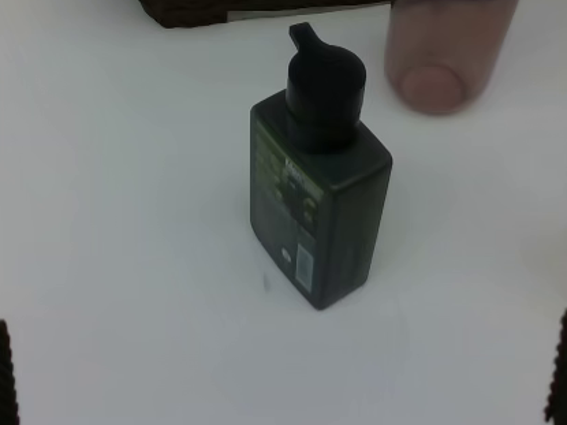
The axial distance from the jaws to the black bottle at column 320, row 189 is 20.0 cm.
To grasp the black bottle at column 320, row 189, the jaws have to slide right.
